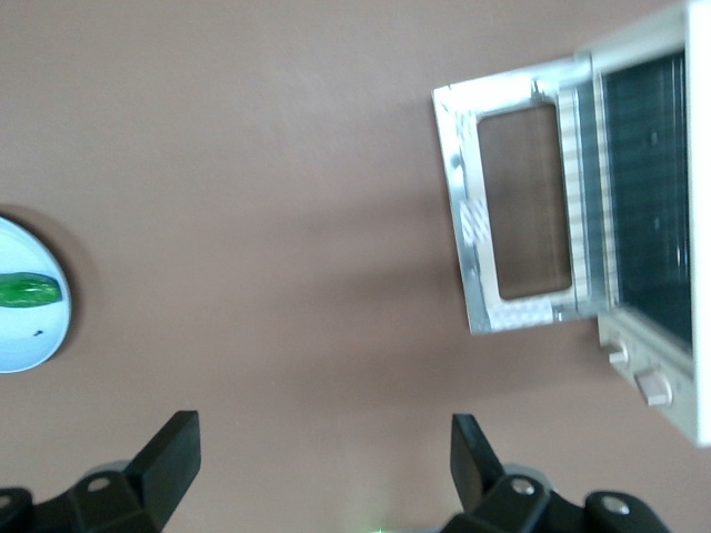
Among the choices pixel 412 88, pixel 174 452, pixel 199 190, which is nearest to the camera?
pixel 174 452

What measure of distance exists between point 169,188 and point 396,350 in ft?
1.179

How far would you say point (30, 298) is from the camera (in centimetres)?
55.0

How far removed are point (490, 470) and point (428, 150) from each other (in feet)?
1.482

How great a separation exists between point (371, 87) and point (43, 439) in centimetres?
69.2

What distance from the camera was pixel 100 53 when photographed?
1.605ft

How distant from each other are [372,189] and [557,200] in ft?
0.744

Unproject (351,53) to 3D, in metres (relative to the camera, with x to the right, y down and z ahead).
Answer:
(-0.010, -0.242, 0.483)

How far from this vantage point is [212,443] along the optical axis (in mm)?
632

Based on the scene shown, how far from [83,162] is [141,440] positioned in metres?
0.404

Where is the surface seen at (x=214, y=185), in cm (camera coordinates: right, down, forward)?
(-18.0, -10.0, 52.8)

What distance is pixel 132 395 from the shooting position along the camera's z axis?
0.613m

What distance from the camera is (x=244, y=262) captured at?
554 mm

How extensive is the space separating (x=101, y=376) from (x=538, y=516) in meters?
0.669

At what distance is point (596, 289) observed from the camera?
512mm

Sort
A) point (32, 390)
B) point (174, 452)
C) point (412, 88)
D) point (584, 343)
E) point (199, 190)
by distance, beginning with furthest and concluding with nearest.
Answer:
1. point (32, 390)
2. point (584, 343)
3. point (199, 190)
4. point (412, 88)
5. point (174, 452)

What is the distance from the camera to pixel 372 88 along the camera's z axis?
49.3 cm

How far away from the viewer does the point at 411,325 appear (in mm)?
573

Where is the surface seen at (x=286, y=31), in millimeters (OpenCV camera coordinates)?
(-84, -265, 478)

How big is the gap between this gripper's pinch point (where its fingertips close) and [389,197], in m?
0.400

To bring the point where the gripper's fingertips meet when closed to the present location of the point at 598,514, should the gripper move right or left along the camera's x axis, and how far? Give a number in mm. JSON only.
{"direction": "right", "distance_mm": 58}

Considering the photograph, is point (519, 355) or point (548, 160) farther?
point (519, 355)

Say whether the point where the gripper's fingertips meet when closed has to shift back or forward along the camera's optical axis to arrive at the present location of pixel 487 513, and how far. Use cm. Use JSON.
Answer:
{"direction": "back", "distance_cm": 7.1}

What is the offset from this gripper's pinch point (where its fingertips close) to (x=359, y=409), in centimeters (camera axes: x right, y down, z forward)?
(0.8, 14.9, 45.4)

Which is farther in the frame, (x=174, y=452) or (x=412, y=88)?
(x=412, y=88)

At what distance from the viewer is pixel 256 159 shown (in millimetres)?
517

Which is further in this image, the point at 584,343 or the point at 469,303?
the point at 584,343
